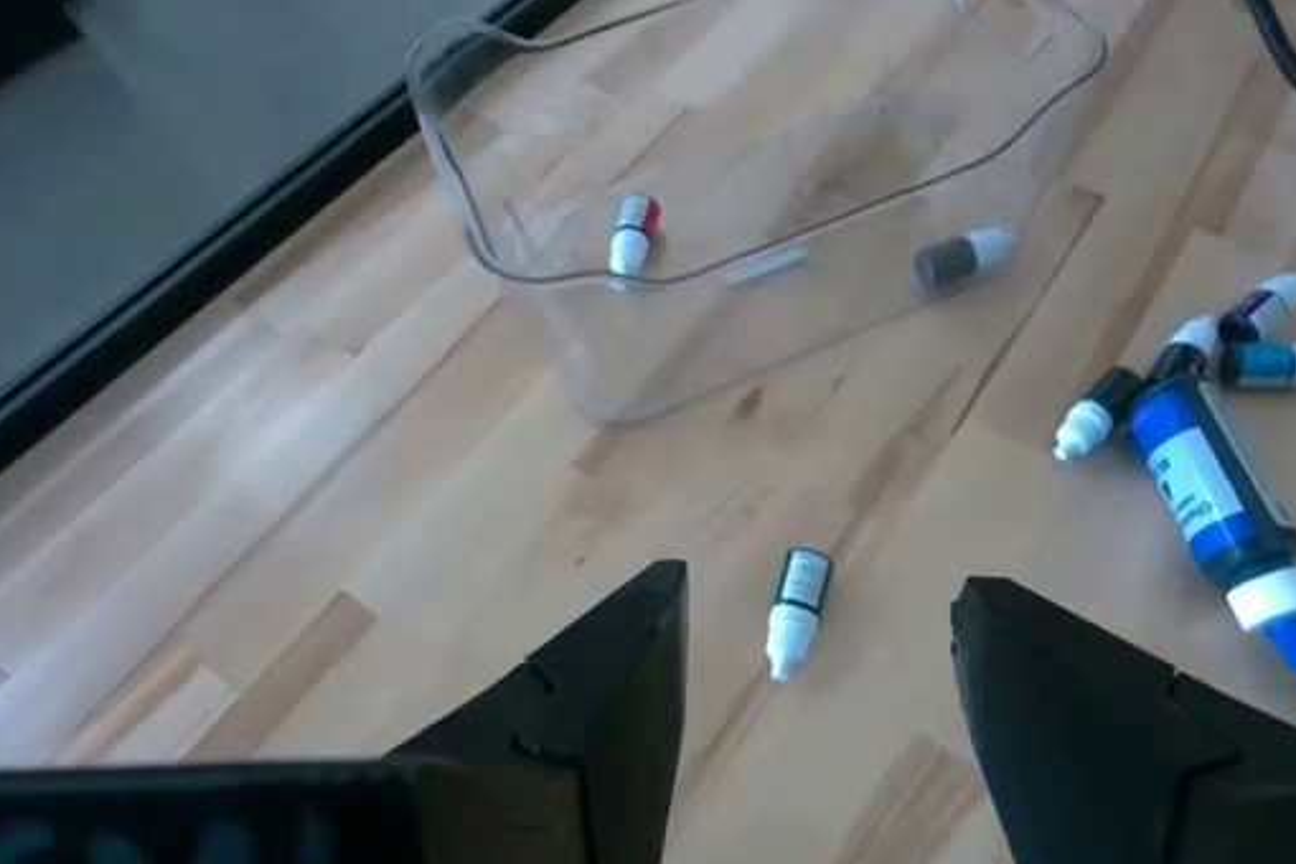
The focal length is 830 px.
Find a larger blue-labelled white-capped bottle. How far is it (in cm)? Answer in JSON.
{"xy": [1246, 547], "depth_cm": 28.6}
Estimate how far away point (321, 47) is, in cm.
207.5
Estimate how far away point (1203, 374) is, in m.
0.34
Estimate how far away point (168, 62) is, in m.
2.08
